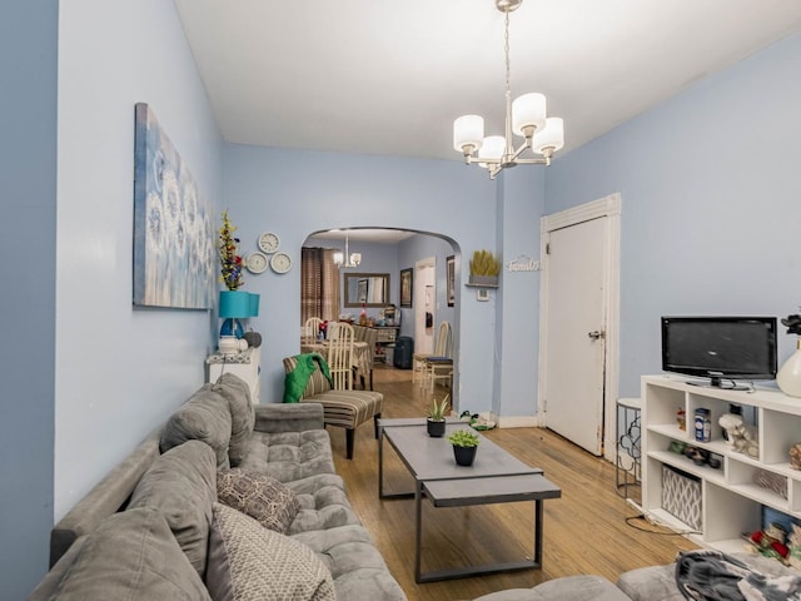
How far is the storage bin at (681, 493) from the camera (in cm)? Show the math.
Opposite edges: (662, 465), (700, 530)
Actual size ≈ 45.1 cm
Size in pixels = sqrt((700 - 662)^2 + (530 - 465)^2) = 75 px
Focal length ≈ 460 px
Depth = focal length * actual size / size in pixels = 460 * 45.1 / 75 = 276.6 cm
